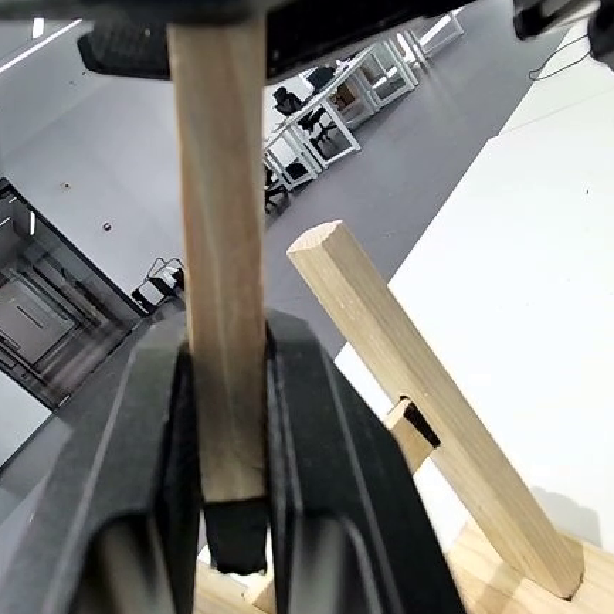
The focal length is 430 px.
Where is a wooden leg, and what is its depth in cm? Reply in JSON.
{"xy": [328, 258], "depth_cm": 20.2}
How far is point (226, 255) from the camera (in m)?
0.07
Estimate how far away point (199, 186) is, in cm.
6.5
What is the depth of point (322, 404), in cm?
6.4
